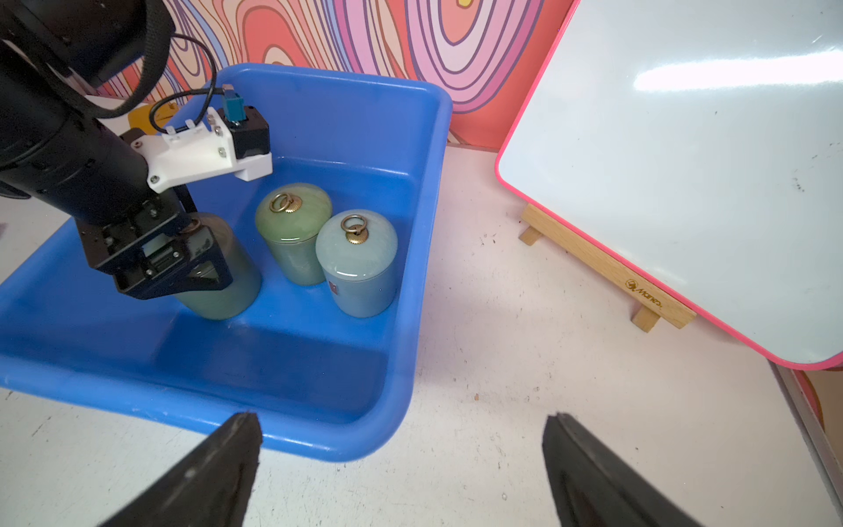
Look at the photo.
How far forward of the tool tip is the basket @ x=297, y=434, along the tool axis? 5.0 centimetres
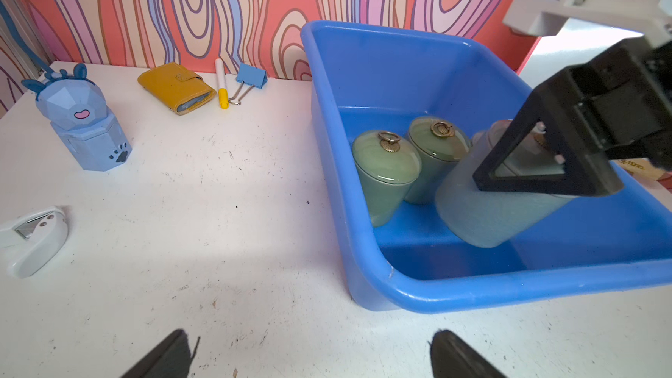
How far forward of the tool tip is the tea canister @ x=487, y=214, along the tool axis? 13.5 centimetres
